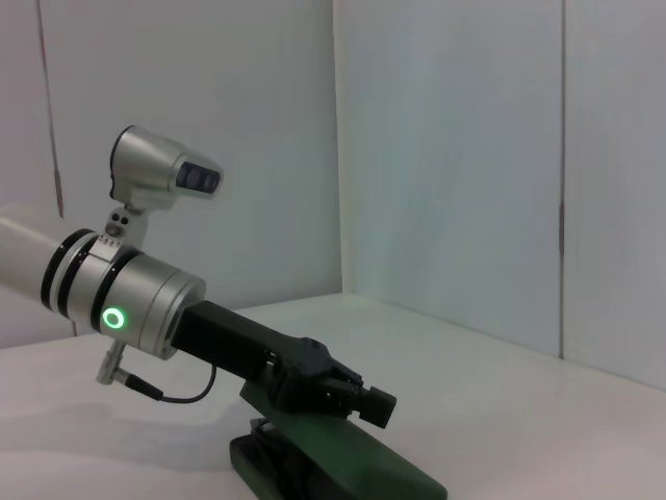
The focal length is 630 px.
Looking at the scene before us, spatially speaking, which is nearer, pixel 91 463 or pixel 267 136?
pixel 91 463

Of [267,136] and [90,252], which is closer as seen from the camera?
[90,252]

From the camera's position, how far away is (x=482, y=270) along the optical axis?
75.4cm

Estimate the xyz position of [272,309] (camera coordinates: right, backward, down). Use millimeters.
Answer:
(-98, -909, 84)

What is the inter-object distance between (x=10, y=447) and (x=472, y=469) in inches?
14.15

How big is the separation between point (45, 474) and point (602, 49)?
1.916 feet

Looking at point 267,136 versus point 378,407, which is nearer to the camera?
point 378,407

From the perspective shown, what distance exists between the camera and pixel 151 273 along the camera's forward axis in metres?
0.411

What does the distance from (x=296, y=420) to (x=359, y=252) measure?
592 millimetres

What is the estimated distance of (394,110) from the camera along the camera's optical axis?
0.854 metres

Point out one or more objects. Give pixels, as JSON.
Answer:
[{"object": "green glasses case", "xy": [343, 463]}]

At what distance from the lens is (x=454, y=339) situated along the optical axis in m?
0.764

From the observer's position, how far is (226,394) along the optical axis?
603mm

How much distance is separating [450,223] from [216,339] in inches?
17.71

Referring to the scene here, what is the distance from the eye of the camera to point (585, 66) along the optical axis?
59.9 centimetres

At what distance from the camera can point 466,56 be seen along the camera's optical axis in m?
0.727

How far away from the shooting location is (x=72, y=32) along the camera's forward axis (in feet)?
2.432

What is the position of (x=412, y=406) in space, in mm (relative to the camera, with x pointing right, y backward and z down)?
(65, -570, 140)
